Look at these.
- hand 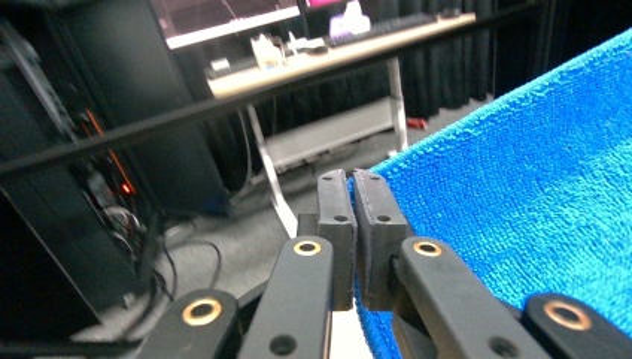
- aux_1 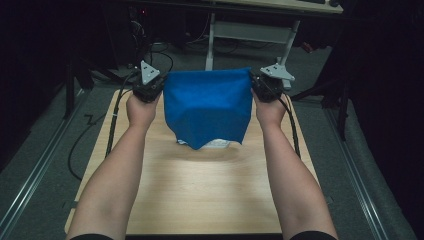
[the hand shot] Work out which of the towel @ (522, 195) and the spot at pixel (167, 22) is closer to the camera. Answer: The towel @ (522, 195).
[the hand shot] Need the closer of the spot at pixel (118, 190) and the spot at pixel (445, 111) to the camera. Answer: The spot at pixel (118, 190).
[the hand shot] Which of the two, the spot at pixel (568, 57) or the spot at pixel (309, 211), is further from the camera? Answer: The spot at pixel (309, 211).
